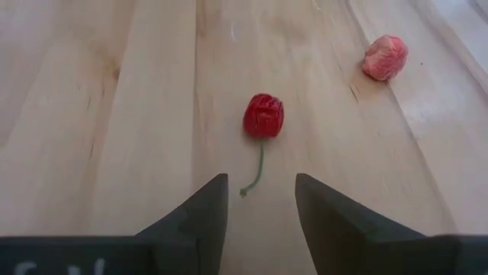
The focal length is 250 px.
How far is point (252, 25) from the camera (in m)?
0.193
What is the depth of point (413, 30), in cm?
21.7
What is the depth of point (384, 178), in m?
0.139
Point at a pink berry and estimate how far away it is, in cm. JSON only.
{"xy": [385, 56], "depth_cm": 16.6}
